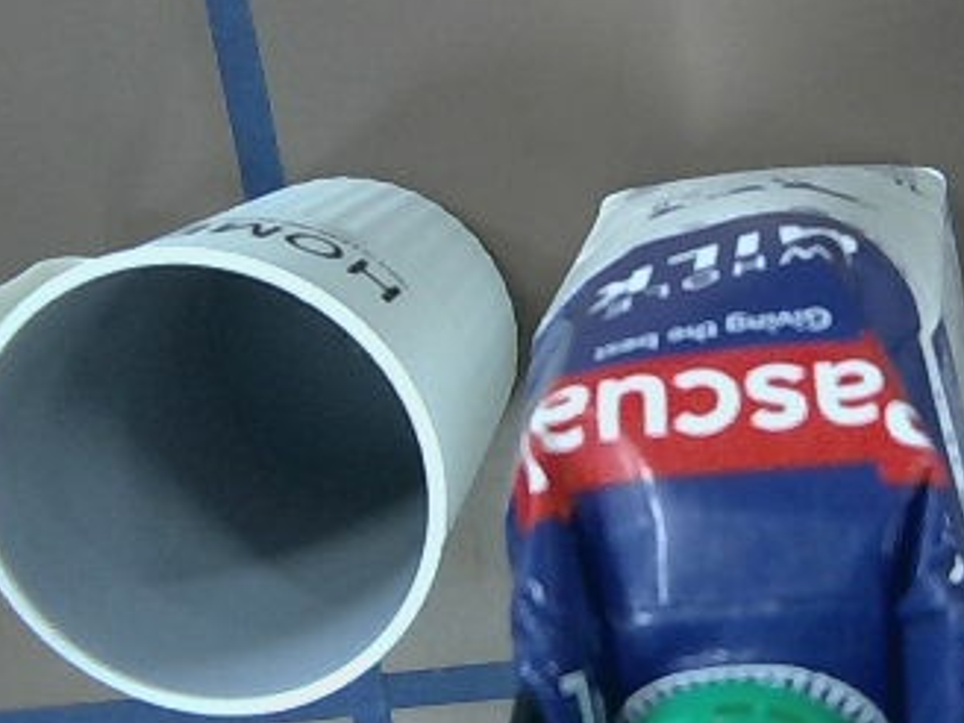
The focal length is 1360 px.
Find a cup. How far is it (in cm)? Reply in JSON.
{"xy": [221, 427], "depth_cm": 30.9}
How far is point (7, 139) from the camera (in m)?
0.318
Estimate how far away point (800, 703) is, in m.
0.122
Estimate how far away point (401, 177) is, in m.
0.311
